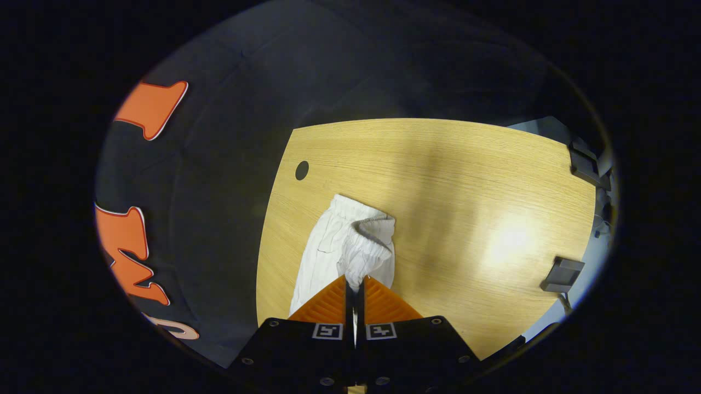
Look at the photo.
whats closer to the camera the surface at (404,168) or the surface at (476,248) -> The surface at (476,248).
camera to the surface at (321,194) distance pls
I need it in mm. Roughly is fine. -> 370 mm.
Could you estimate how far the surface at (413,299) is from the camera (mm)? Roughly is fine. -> 213 mm.
